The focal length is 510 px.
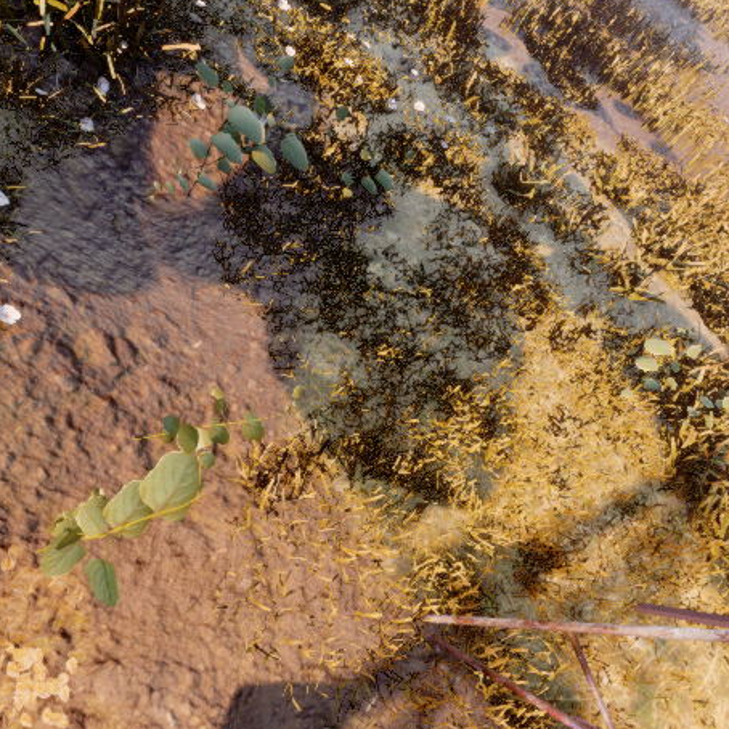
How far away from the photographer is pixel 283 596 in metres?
5.25

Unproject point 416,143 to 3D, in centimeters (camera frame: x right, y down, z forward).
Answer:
(122, -515, 1198)

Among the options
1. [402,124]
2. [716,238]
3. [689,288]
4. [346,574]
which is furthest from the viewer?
[716,238]

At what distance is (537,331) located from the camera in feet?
34.0

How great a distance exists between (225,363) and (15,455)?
9.58 feet

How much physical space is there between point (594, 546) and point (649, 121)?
1921 centimetres

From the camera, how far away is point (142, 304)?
718cm

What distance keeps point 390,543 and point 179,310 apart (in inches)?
175

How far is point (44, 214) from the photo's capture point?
265 inches

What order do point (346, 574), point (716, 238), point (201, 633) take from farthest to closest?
point (716, 238) > point (346, 574) > point (201, 633)

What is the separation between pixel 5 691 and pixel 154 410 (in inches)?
121

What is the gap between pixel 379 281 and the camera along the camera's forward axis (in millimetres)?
9431

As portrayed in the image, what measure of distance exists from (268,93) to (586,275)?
8263 millimetres

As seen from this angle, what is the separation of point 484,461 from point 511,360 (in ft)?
7.34

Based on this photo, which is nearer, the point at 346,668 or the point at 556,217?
the point at 346,668

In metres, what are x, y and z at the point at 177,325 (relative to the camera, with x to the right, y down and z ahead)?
(-2.68, -0.56, 7.40)

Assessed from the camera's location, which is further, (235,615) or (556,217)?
(556,217)

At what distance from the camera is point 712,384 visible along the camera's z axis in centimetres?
1100

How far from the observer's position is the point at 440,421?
8.33m

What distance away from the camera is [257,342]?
8.02 meters

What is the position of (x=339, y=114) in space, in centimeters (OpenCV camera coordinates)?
(-35, -351, 724)

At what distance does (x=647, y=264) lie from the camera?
12.6 meters

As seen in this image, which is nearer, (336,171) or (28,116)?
(28,116)
